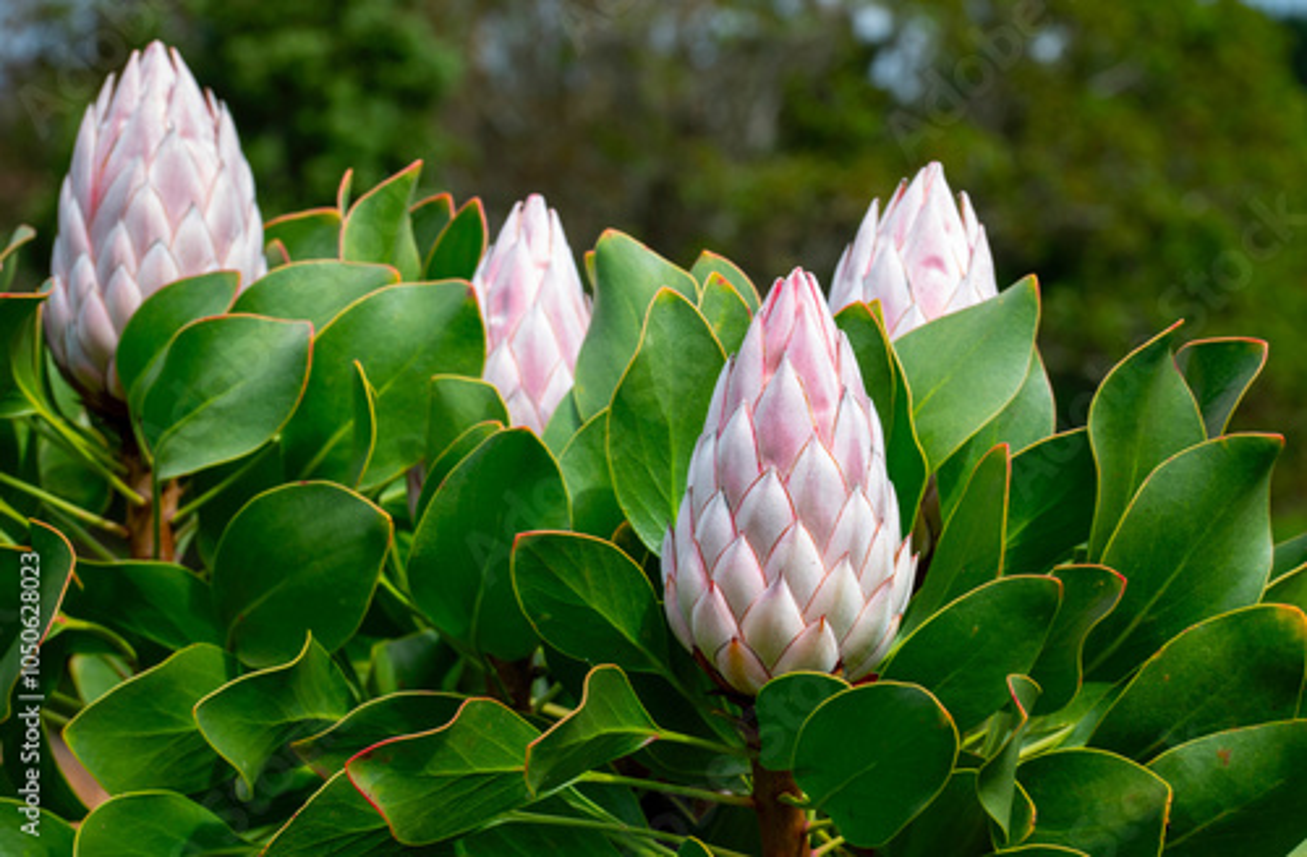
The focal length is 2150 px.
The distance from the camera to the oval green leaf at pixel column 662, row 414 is 25.6in.
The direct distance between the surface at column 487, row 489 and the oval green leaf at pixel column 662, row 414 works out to 2.3in.
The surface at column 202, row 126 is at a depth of 30.9in.
